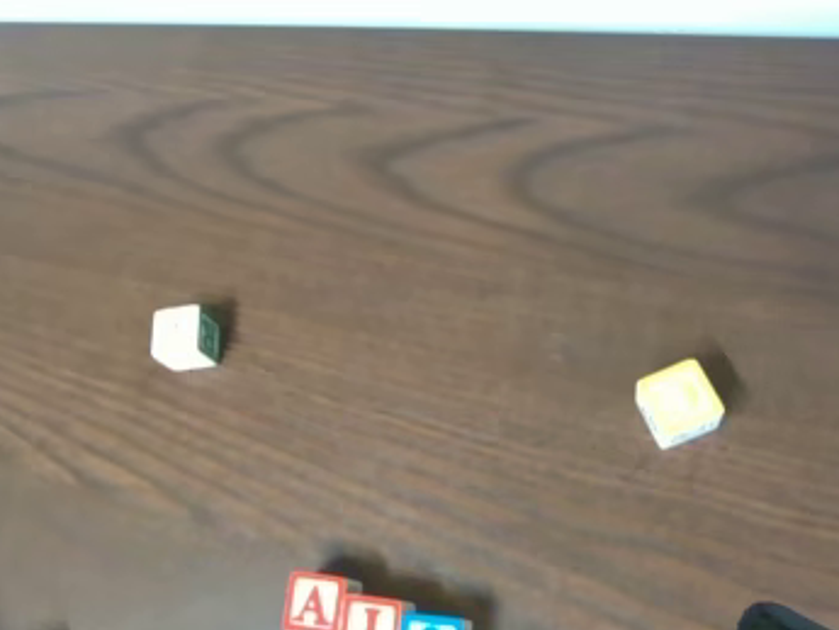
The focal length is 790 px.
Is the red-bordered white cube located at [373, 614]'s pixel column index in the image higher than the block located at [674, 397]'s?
no
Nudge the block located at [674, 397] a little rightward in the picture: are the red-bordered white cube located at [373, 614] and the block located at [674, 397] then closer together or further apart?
further apart
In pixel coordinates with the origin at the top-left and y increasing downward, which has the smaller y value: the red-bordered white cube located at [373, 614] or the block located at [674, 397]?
the block
